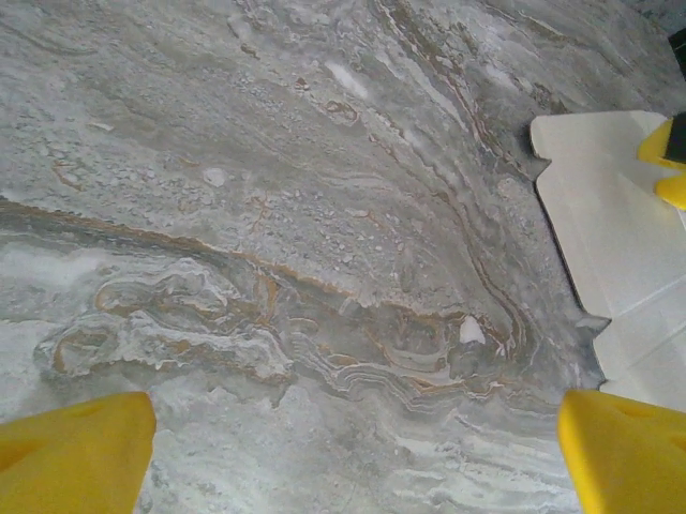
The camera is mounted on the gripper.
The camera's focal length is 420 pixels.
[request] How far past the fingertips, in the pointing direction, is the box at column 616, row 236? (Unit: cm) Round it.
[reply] 28 centimeters
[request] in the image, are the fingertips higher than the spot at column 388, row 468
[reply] Yes
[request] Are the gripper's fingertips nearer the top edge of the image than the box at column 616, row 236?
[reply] No
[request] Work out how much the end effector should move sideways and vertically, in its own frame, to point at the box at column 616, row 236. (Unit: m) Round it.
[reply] Right by 0.24 meters, then down by 0.07 meters
